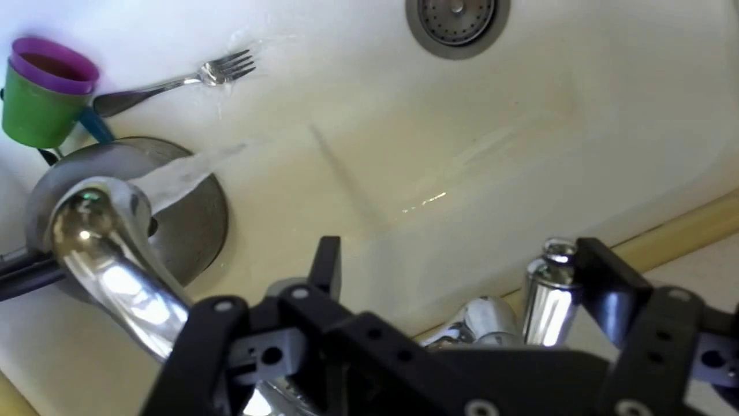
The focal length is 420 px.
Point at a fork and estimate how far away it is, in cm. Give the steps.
Position in the image: (227, 68)
Endpoints: (95, 111), (253, 60)
Apparent size = sqrt((253 - 95)**2 + (111 - 60)**2) = 166 px
True size ~ 20.1 cm
Depth = focal length * true size / apparent size = 420 * 20.1 / 166 = 50.9 cm
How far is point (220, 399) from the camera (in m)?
0.083
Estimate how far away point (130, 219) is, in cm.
14.6
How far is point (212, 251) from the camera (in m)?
0.508
